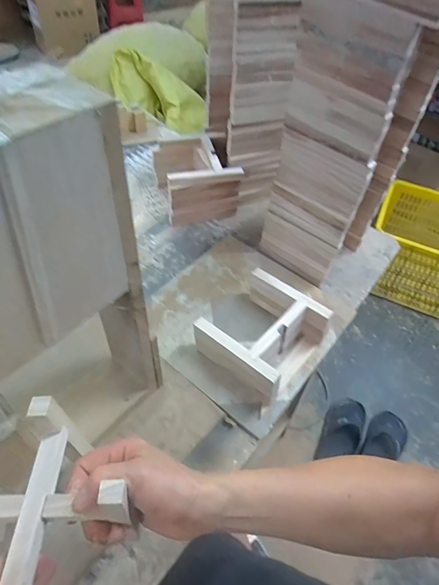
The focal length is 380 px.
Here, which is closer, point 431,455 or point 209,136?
point 209,136

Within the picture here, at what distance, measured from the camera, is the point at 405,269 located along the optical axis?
58.37 inches

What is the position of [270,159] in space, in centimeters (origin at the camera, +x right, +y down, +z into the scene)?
(10.8, -28.1, 80.5)

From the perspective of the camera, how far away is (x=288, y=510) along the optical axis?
1.156 ft

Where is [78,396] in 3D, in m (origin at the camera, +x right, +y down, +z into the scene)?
(-0.192, 0.142, 0.521)

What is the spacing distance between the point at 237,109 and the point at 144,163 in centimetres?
33.9

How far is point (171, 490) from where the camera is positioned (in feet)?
1.08

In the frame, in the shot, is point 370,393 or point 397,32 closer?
point 397,32

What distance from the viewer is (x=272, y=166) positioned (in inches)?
32.07

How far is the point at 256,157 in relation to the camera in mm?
801

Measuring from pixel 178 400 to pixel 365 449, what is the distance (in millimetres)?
816

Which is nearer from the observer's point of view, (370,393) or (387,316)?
(370,393)

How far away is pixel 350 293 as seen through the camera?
0.74 meters

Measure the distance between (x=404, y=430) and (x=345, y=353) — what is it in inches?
12.35

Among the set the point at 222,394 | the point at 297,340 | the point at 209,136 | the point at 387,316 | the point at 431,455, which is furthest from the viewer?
the point at 387,316

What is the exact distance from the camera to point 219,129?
2.798 feet

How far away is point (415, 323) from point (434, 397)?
311mm

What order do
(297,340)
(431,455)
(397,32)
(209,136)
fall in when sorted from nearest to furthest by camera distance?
(397,32)
(297,340)
(209,136)
(431,455)

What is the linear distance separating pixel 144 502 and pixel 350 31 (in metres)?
0.57

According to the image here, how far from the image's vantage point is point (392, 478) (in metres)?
0.37

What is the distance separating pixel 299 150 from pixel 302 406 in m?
0.91

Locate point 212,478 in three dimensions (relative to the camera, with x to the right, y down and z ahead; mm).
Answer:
(-6, 173, 355)

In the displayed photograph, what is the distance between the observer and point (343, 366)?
1.39m
